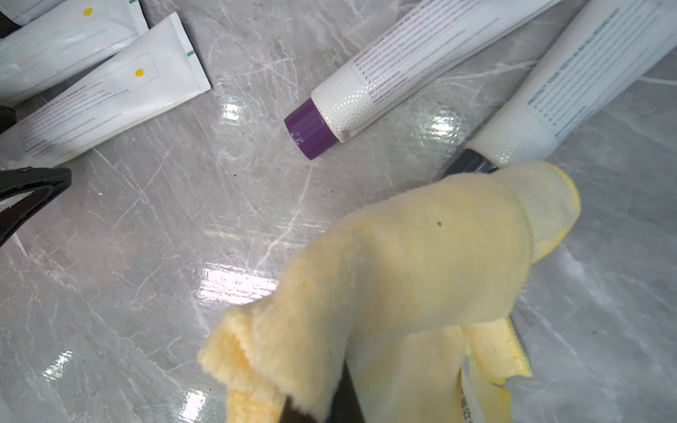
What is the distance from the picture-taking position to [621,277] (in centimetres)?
17.3

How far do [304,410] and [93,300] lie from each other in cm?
24.1

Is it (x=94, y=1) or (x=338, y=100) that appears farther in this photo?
(x=94, y=1)

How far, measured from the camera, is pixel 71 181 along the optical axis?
0.23m

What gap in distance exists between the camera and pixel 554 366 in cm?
18.5

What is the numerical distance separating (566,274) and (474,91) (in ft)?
0.34

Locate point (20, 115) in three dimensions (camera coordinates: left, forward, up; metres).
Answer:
(0.241, 0.223, 0.068)

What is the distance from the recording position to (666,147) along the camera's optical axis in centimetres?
16.2

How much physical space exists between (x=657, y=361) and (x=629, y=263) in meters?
0.05

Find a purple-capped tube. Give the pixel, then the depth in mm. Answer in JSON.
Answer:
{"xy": [443, 30], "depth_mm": 152}

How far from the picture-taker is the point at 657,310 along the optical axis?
0.566 feet

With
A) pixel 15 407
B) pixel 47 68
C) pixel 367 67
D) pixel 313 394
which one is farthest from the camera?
pixel 15 407

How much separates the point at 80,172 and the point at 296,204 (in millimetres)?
166

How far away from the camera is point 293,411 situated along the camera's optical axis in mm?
71

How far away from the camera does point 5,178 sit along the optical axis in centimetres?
17.1

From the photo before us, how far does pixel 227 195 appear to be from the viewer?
0.673 feet

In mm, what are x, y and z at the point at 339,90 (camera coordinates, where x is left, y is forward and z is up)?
(0, 155, 57)

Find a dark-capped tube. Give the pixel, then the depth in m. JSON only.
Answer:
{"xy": [624, 34], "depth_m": 0.149}

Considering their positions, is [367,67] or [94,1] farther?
[94,1]

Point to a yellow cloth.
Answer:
(409, 269)
